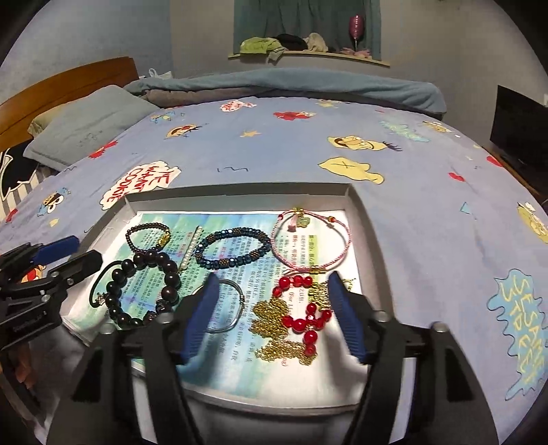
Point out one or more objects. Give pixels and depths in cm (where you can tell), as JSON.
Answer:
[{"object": "silver bangle", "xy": [236, 308]}, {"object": "pink cord bracelet", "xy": [310, 241]}, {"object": "shallow grey tray", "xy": [368, 240], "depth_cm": 15.1}, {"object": "small dark bead bracelet", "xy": [147, 233]}, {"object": "big black bead bracelet", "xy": [171, 277]}, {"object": "gold chain", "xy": [274, 315]}]

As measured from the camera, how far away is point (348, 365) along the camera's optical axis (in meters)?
0.104

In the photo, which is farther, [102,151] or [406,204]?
[102,151]

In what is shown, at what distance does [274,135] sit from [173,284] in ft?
1.273

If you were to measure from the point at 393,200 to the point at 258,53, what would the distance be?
2.142m

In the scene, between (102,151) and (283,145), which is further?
(102,151)

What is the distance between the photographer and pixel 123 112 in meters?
0.729

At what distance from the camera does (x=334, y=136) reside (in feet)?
1.374

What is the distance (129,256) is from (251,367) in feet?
0.581

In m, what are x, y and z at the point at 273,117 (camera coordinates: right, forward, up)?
(0.008, 0.568, 0.316)

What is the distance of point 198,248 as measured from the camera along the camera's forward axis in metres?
0.192

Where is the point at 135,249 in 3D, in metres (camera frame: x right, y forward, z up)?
(-0.153, 0.202, -0.028)

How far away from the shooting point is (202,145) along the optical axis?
0.424 metres

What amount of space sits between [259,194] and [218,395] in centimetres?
18.6

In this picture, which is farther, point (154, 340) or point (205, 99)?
point (205, 99)

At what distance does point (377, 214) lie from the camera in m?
0.215

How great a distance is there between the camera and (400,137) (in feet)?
1.397

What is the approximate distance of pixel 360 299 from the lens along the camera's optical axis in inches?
3.41
